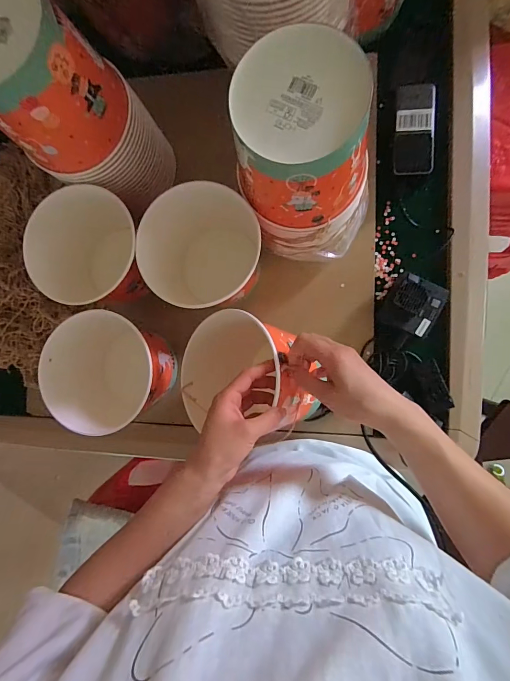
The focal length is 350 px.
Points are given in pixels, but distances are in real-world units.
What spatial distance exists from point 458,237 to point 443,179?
0.094 meters

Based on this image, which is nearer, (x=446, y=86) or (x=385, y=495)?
(x=385, y=495)

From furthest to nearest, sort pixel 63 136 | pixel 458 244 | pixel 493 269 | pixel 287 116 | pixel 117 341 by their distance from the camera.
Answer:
pixel 493 269 > pixel 117 341 > pixel 458 244 > pixel 63 136 > pixel 287 116

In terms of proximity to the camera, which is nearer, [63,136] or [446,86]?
[63,136]

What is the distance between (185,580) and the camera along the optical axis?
25.6cm

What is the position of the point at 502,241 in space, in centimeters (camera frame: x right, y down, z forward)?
(70.2, -28.2, 100.4)

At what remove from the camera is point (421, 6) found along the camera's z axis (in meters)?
0.552

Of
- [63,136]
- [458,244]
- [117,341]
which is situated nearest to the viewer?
[63,136]

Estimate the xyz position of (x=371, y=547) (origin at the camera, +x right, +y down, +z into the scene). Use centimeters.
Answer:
(9.0, 15.8, 27.1)

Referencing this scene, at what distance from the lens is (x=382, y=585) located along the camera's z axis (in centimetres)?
23.8

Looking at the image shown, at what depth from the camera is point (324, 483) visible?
0.394 meters

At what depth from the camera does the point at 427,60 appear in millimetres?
550

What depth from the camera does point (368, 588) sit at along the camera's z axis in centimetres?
23.8

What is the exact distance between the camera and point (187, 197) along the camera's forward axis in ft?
1.539

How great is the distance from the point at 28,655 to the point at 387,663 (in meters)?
0.249

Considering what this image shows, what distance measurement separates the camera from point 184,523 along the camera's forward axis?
339mm

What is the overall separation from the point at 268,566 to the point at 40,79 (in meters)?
0.484

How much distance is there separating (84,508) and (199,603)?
79.8 centimetres

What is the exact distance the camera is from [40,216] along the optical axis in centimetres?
50.3

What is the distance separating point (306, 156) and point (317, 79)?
2.89 inches

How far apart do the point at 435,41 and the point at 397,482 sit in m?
0.655

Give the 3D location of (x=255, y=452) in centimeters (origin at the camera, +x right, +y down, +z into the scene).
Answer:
(0.0, 17.0, 53.7)
